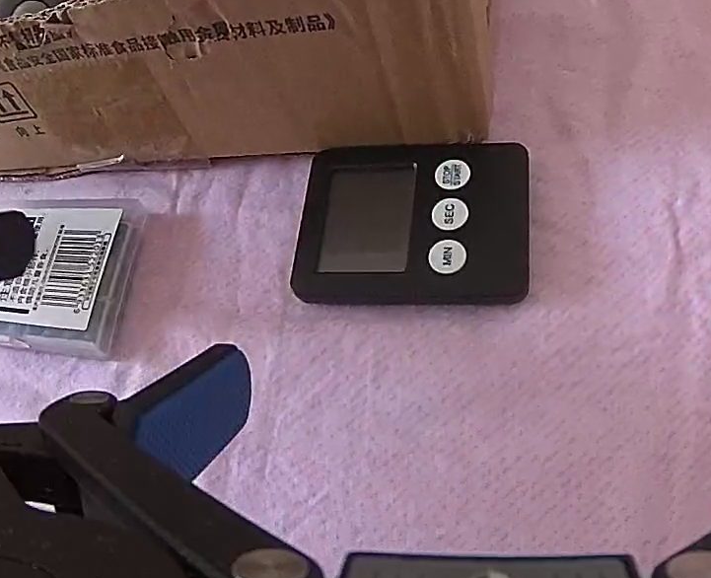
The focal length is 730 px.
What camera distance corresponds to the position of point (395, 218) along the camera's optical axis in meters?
0.216

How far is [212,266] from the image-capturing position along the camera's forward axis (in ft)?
0.763

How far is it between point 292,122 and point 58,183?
10.5cm

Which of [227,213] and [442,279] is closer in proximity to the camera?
[442,279]

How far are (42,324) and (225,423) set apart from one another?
130 millimetres

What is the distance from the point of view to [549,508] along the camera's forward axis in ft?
0.572

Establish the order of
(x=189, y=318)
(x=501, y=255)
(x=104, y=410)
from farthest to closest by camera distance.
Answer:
1. (x=189, y=318)
2. (x=501, y=255)
3. (x=104, y=410)

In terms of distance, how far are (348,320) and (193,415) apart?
100 mm

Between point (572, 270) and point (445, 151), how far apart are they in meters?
0.054

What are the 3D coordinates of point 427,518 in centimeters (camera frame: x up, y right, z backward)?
(-5.9, 1.7, -18.1)

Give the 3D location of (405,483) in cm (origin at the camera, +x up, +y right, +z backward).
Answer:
(-5.1, 1.2, -18.7)

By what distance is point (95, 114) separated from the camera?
230 mm

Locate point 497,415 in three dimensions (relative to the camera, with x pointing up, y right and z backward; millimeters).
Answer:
(-34, 36, -190)

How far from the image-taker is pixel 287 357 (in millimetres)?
212

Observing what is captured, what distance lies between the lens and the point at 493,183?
8.35 inches

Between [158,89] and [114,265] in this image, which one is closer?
[158,89]

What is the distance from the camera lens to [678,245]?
0.648 ft

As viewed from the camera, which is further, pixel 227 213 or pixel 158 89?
pixel 227 213

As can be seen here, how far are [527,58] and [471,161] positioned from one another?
57 mm

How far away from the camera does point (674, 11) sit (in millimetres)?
239

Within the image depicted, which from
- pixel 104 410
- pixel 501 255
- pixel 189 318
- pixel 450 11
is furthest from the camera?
pixel 189 318

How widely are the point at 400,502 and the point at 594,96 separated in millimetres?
144

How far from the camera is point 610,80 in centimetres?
23.1
